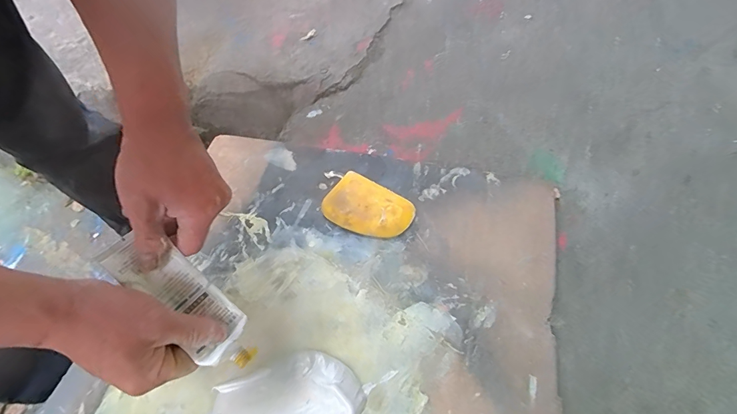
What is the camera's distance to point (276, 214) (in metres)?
0.47

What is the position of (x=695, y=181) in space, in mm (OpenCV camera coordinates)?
(376, -30, 456)

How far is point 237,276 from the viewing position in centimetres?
42.7

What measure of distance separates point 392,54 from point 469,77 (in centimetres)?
12.8

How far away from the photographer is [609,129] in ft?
1.68

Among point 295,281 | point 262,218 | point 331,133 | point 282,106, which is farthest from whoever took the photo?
point 282,106

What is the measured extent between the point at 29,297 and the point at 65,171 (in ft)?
1.43

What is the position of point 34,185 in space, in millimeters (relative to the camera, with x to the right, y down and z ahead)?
(-826, -54, 980)

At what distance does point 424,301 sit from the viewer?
1.297 ft

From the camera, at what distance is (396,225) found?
44.0 centimetres

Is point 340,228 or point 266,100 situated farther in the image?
point 266,100

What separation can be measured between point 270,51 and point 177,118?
1.372 ft

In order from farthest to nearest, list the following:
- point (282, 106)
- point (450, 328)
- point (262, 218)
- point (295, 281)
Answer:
point (282, 106)
point (262, 218)
point (295, 281)
point (450, 328)

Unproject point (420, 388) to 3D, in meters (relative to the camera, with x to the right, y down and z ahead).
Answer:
(0.046, 0.161, 0.352)

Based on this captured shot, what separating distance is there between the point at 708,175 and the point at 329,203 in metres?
0.44

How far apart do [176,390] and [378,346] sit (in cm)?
19.1

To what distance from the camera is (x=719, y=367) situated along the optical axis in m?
0.36

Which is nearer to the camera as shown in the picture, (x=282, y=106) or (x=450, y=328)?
(x=450, y=328)

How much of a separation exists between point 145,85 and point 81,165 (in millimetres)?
422

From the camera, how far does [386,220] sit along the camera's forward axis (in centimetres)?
44.3

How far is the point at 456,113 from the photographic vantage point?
21.60 inches

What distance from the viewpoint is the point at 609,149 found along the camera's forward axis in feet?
1.62

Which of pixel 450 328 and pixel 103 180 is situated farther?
pixel 103 180
